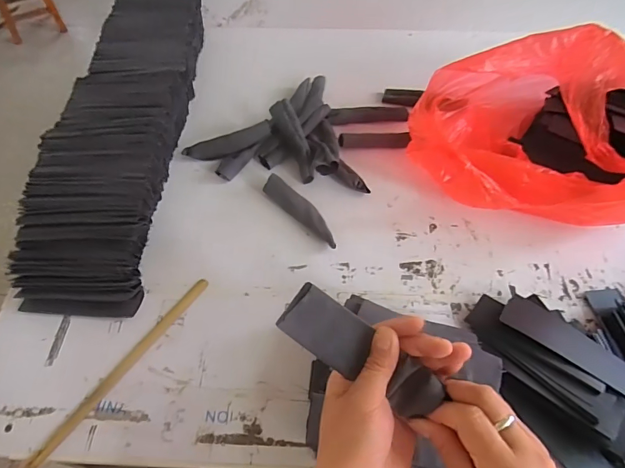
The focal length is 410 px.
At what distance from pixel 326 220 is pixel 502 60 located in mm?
347

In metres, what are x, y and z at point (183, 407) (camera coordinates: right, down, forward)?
(-0.145, 0.195, 0.454)

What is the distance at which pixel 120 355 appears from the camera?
48.6 cm

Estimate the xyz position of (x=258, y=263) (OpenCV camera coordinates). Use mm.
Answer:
(-75, 41, 561)

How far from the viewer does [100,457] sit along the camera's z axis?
419mm

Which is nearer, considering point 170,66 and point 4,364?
point 4,364

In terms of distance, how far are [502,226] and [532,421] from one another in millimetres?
271

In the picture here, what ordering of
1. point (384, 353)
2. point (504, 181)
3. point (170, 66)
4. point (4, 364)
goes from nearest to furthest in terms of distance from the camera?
point (384, 353), point (4, 364), point (504, 181), point (170, 66)

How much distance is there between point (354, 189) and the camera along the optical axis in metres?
0.65

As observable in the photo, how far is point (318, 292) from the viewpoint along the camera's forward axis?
328 mm

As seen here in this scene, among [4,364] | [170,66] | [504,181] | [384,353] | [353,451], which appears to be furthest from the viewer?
[170,66]

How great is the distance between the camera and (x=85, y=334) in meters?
0.50

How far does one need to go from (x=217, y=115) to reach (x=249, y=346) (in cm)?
45.4

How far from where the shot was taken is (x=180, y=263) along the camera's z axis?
1.834ft

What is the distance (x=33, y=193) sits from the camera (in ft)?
1.68

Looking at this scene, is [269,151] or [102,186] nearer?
[102,186]

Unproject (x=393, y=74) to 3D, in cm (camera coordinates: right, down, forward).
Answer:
(15.5, -30.9, 80.6)

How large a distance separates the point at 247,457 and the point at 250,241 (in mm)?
271

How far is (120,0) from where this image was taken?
31.29 inches

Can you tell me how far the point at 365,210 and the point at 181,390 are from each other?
1.167 ft

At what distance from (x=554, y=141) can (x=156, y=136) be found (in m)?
0.61

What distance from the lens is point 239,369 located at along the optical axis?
1.582ft

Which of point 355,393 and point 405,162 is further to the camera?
point 405,162
